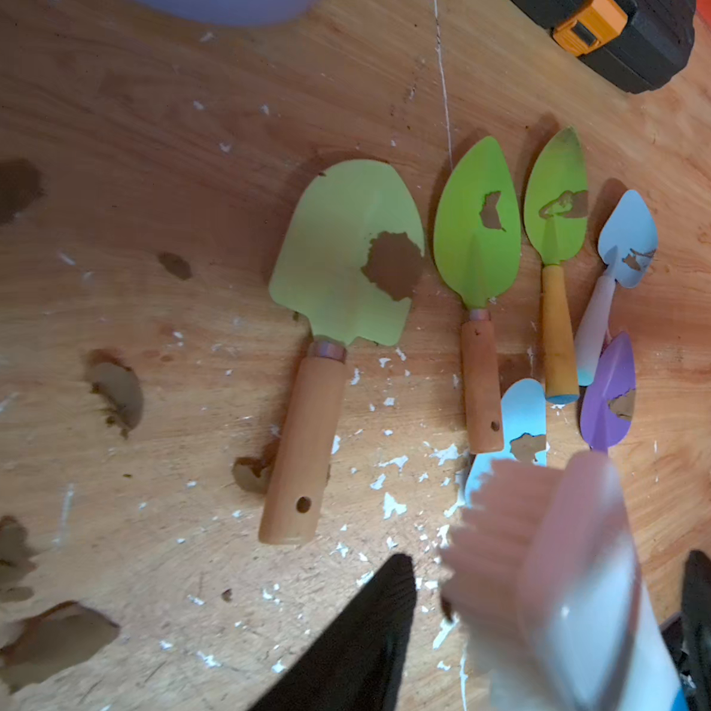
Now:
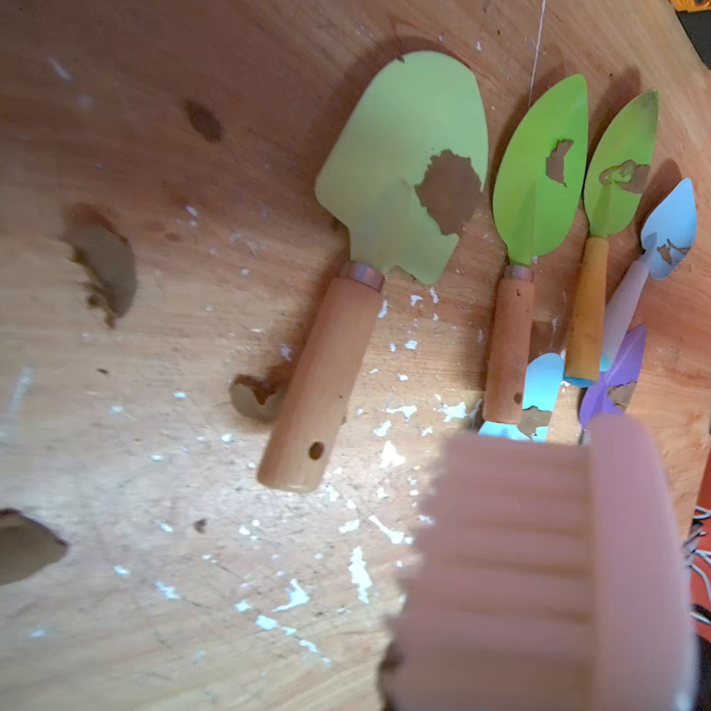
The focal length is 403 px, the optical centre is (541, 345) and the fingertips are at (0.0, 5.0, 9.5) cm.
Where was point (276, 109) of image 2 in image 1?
[230, 241]
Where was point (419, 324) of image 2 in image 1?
[393, 382]
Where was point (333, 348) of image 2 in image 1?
[306, 417]
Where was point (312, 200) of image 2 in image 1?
[271, 302]
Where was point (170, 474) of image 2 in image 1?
[194, 553]
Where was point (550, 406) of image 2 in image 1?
[542, 430]
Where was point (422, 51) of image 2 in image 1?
[341, 162]
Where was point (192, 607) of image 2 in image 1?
[232, 672]
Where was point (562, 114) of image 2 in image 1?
[482, 172]
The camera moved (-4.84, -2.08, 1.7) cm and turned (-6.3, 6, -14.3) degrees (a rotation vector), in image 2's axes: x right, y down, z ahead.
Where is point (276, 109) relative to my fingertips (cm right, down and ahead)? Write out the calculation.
Match in image 1: (230, 241)
Lens distortion: small
Without the rotation = (230, 241) rotated by (6.3, -6, 14.3) degrees = (187, 89)
Parallax in x = 187 - 276 = -89 px
Pixels from centre = 187 - 541 = -354 px
Depth = (focal length * move right - pixels from centre * move ahead) / parallax = (403 * (-4.84) - (-354) * 1.7) / (-89) = (-1950.52 - (-601.8)) / (-89) = -1348.72 / (-89) = 15.2 cm
Right of the camera: about -10.1 cm
Down from the camera: about -8.4 cm
From the fingertips = (right, down, depth) - fingertips = (-10.1, -8.4, 15.2) - (0.0, 5.0, 9.5) = (-10.1, -13.4, 5.7) cm
Would closing now pinch that exact spot? no
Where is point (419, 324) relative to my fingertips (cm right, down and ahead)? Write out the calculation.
Match in image 1: (393, 382)
Lens distortion: small
Without the rotation = (393, 382) rotated by (6.3, -6, 14.3) degrees = (344, 294)
Parallax in x = 344 - 419 = -75 px
Pixels from centre = 344 - 541 = -197 px
Depth = (focal length * move right - pixels from centre * move ahead) / parallax = (403 * (-4.84) - (-197) * 1.7) / (-75) = (-1950.52 - (-334.9)) / (-75) = -1615.62 / (-75) = 21.5 cm
Right of the camera = (x - centre x) * depth / focal length = (419 - 541) * 21.5 / 403 = -6.5 cm
Down from the camera = (y - centre y) * depth / focal length = (324 - 345) * 21.5 / 403 = -1.1 cm
From the fingertips = (right, down, depth) - fingertips = (-6.5, -1.1, 21.5) - (0.0, 5.0, 9.5) = (-6.5, -6.1, 12.0) cm
Would closing now pinch that exact spot? no
